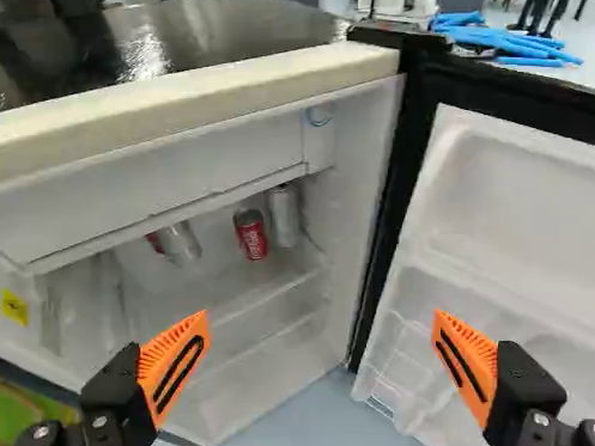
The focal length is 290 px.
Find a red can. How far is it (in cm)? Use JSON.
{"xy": [249, 232], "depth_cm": 54.6}
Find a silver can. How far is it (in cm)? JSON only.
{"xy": [284, 215], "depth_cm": 55.7}
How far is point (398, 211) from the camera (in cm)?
37.7
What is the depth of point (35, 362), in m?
0.264
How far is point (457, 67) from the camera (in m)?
0.233
